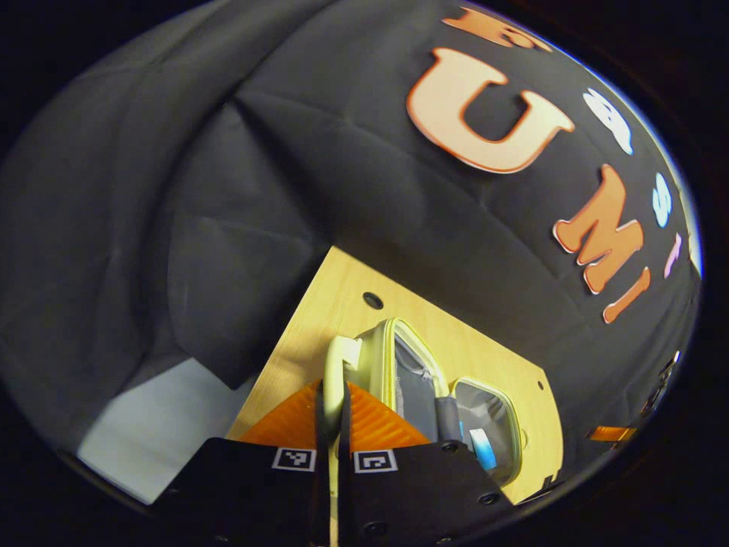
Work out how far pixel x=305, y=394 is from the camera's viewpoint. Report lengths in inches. ~4 inches
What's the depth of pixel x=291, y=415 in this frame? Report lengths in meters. ~0.08 meters
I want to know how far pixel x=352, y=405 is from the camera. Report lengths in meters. ~0.10 meters
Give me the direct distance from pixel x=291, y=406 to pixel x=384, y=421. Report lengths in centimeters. ~4 centimeters
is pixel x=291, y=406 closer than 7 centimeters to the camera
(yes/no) no
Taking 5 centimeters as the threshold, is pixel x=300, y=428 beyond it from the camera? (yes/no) yes
